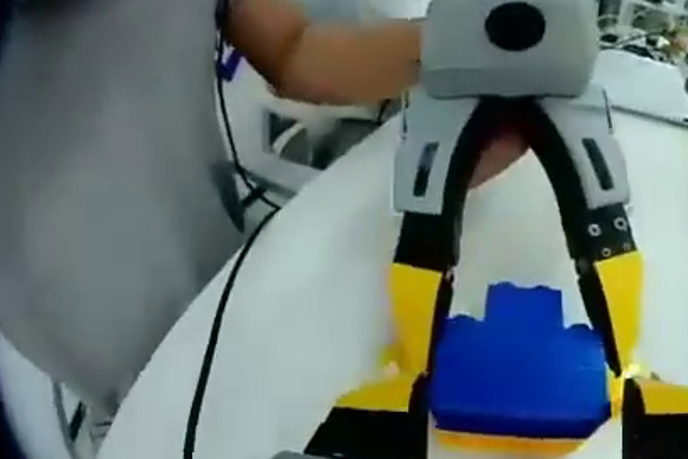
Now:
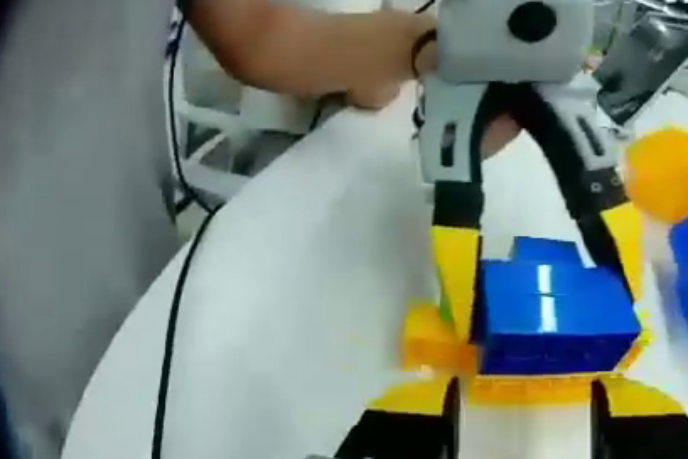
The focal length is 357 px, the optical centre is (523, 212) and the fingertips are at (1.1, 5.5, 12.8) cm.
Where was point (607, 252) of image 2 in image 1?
[599, 309]
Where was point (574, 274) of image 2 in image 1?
[546, 338]
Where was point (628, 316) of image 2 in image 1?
[597, 395]
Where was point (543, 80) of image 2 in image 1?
[546, 93]
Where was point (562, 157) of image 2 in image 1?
[564, 188]
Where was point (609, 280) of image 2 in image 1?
[590, 347]
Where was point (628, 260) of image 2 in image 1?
[620, 323]
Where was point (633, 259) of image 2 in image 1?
[627, 321]
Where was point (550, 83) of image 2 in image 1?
[554, 97]
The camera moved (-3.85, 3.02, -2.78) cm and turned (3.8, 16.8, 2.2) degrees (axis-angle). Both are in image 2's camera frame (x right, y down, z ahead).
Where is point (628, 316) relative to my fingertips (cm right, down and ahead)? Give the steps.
Match in image 1: (597, 395)
Lens distortion: too large to triangulate
Depth ≈ 13.6 cm
Right of the camera ≈ 4.2 cm
Down from the camera ≈ 4.2 cm
From the fingertips = (right, down, depth) − fingertips = (4.2, 4.2, 13.6) − (1.1, 5.5, 12.8) = (3.1, -1.3, 0.8) cm
Would closing now pinch that exact spot? maybe
